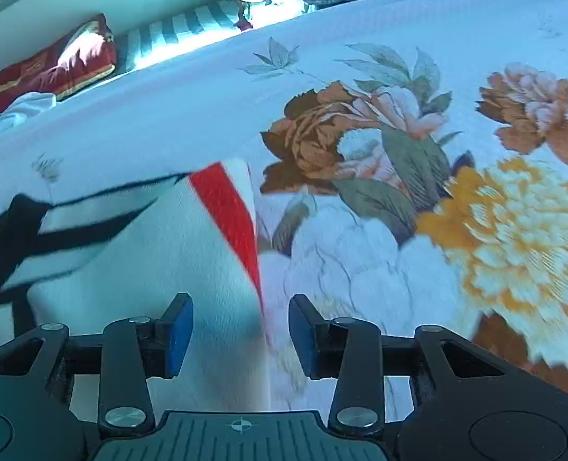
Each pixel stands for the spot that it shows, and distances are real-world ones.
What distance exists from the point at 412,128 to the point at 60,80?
49.16 inches

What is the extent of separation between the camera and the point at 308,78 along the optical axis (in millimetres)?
317

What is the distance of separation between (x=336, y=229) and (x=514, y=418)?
0.546 feet

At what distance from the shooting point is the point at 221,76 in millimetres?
350

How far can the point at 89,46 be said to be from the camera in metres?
1.149

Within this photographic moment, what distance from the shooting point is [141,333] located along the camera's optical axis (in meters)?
0.092

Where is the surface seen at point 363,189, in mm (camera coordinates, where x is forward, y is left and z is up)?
(230, -47, 24)

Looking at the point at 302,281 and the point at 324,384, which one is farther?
the point at 302,281

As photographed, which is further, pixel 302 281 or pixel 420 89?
pixel 420 89

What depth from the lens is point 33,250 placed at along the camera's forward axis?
24.1 cm

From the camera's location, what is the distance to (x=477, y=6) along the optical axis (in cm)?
35.0

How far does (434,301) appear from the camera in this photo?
6.94 inches

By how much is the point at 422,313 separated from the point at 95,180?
0.817 feet

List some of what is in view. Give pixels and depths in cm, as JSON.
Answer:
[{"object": "floral sheet", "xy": [480, 161], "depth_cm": 22.2}]

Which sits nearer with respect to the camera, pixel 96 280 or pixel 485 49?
pixel 96 280

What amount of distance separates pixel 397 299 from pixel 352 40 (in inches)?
10.75

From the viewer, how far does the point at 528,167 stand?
21.0 centimetres

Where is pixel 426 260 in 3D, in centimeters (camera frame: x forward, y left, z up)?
(19.1, -7.2, -1.6)
